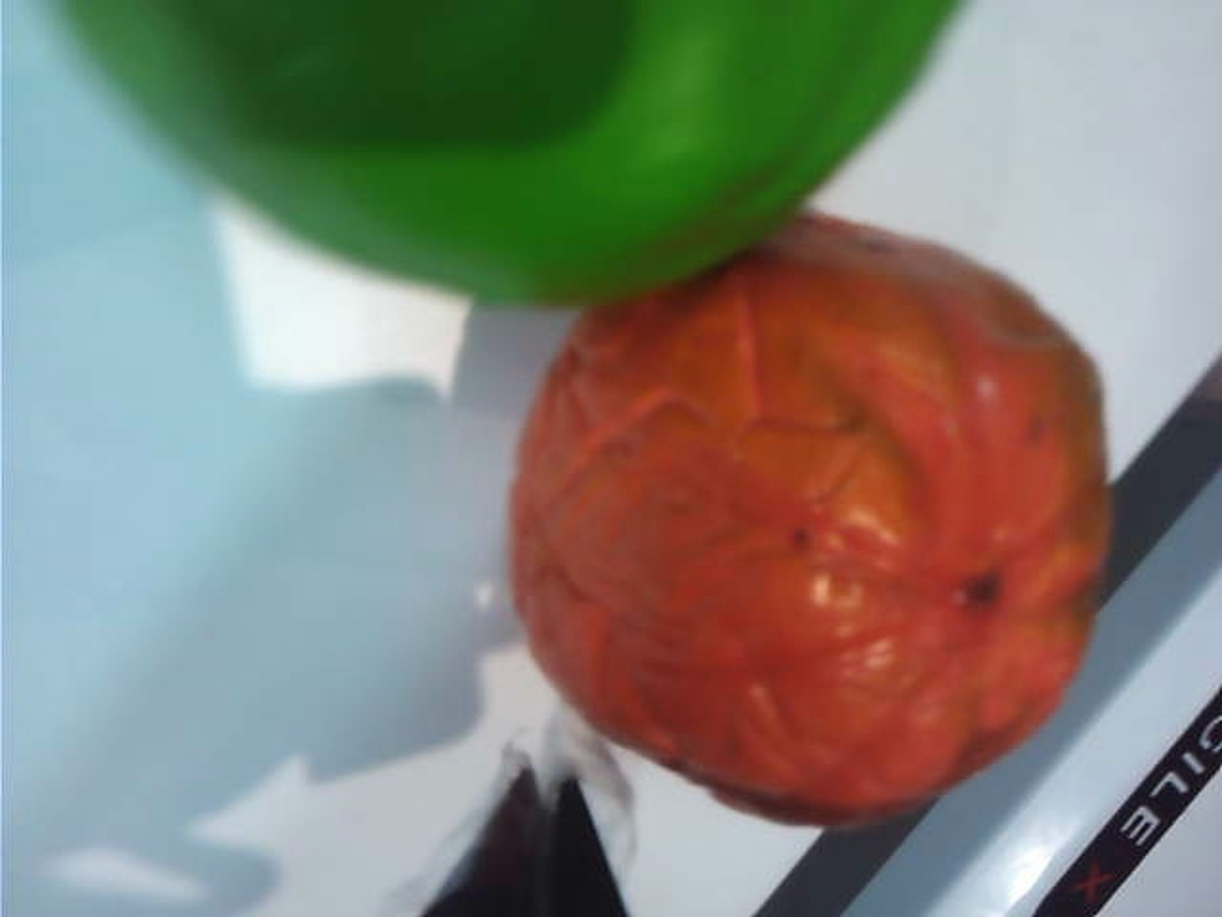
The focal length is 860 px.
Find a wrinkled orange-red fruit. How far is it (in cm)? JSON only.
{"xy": [812, 486], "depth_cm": 8.0}
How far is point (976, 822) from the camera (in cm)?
25.0
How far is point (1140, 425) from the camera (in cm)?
19.0
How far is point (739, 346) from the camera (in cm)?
8.5
